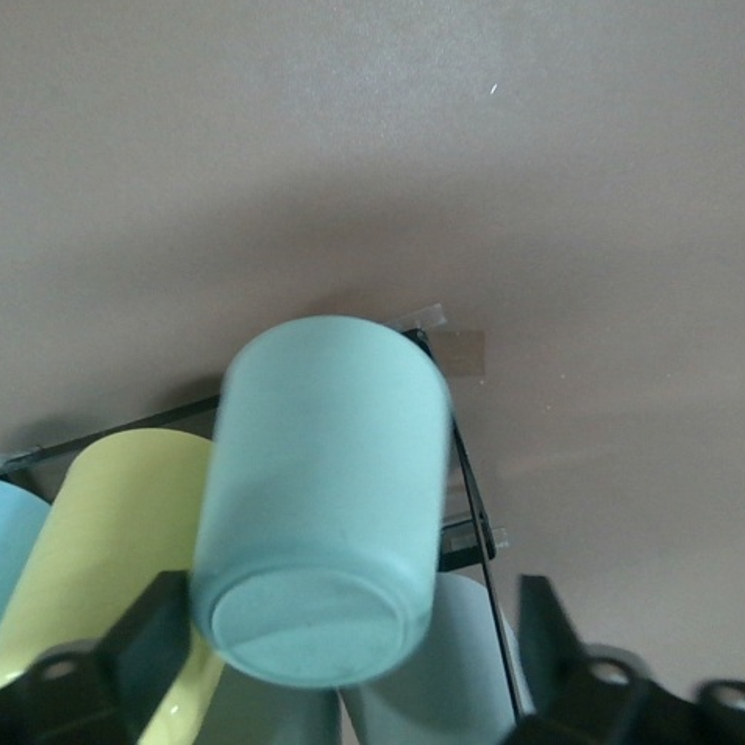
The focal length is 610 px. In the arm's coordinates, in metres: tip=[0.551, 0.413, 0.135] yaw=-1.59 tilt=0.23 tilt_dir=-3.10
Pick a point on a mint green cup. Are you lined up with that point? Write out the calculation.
Mint green cup: at (325, 495)
Where the gripper would land: (359, 592)
Error right in the image ≈ -0.007 m
Error up in the image ≈ 0.038 m
Image right, in the arm's axes = (cos(yaw), sin(yaw)) = (cos(-1.59), sin(-1.59)) = (-0.019, -1.000)
Image up, in the arm's axes = (-sin(yaw), cos(yaw)) = (1.000, -0.019)
Move = error right × image right + error up × image up = -0.007 × (-0.019, -1.000) + 0.038 × (1.000, -0.019) = (0.038, 0.006) m
Target = tip + move = (0.551, 0.413) + (0.038, 0.006) = (0.589, 0.419) m
Length of the move = √(0.038² + 0.006²) = 0.038 m
Lined up (within 0.02 m)? 0.038 ≥ 0.02, so no
